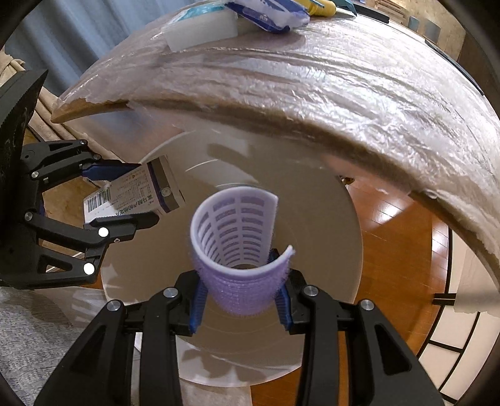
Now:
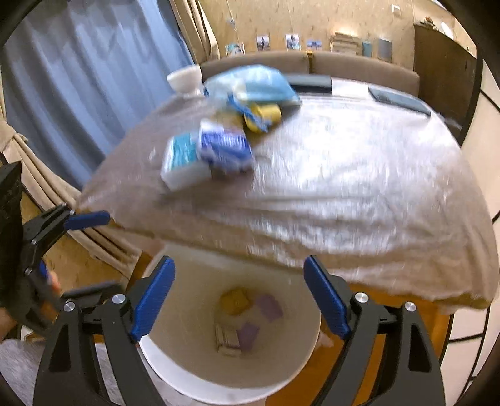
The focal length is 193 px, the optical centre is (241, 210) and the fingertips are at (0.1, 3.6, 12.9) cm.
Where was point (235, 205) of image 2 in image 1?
[269, 56]
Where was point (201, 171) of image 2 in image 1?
[224, 24]
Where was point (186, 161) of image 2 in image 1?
[203, 12]
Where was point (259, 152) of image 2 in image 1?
[307, 26]
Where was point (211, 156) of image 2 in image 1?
[245, 0]
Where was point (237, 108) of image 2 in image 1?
out of view
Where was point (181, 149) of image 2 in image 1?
[198, 9]
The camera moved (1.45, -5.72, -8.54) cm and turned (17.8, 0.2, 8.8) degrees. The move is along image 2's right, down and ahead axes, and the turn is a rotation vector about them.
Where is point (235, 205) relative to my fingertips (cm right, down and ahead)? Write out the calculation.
Same point in image 1: (269, 56)
Lens distortion: too large to triangulate
Depth by eye ≈ 19.7 cm
Right of the camera = (x − centre x) × depth / focal length = (235 − 241) × 19.7 / 193 = -0.6 cm
Down from the camera = (y − centre y) × depth / focal length = (205 − 210) × 19.7 / 193 = -0.5 cm
From the fingertips = (right, down, depth) − fingertips = (-0.6, -0.5, 19.7) − (0.1, 3.6, 12.9) = (-0.7, -4.1, 6.8) cm
Would closing now pinch that exact spot? no
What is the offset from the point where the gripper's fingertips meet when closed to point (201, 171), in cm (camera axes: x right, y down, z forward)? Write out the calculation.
Same point in image 1: (224, 24)
Lens distortion: too large to triangulate
Depth by eye ≈ 21.9 cm
Right of the camera ≈ -4.7 cm
Down from the camera ≈ -4.5 cm
From the fingertips = (right, down, depth) − fingertips = (-4.7, -4.5, 21.9) − (0.1, 3.6, 12.9) = (-4.8, -8.1, 9.0) cm
Would closing now pinch that exact spot? no
